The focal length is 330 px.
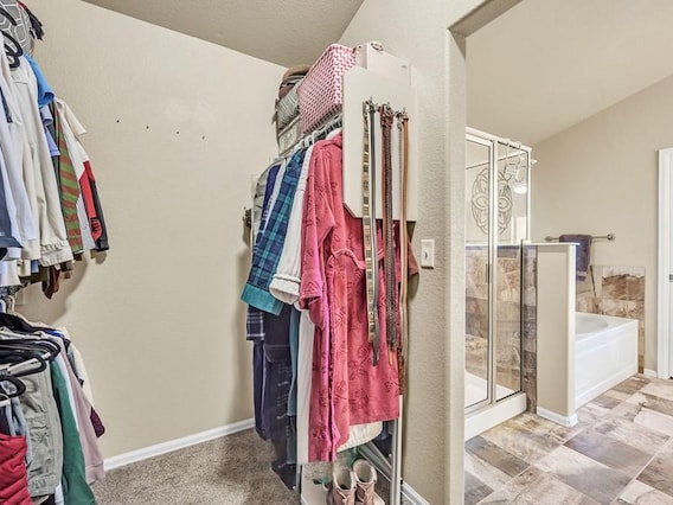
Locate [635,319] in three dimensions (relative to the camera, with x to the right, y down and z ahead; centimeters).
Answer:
(290, 65, 303)

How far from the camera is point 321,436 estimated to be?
1.11 m

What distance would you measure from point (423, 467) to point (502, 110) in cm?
305

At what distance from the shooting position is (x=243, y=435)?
2.06 m

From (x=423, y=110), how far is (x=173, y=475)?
213 centimetres

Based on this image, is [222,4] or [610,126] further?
[610,126]

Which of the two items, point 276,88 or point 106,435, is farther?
point 276,88

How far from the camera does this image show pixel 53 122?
4.32ft

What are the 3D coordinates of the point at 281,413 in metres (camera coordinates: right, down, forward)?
(-0.22, 0.64, 1.32)

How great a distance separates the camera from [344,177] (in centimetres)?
119

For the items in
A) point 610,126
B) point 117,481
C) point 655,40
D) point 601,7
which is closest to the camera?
point 117,481

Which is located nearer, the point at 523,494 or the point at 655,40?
the point at 523,494

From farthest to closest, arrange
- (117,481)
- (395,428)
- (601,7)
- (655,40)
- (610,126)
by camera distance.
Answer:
(610,126) > (655,40) > (601,7) > (117,481) > (395,428)

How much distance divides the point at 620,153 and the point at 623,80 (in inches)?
28.1

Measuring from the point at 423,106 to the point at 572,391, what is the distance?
2.05 m

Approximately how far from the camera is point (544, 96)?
295 centimetres

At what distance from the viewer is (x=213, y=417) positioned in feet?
6.71

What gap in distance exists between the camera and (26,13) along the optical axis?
1.38 m

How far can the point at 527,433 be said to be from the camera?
78.9 inches

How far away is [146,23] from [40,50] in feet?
1.70

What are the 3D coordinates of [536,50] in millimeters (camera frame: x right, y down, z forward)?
(1477, -1491, 2342)

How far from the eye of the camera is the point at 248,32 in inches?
76.0

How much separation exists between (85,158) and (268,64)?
1233mm
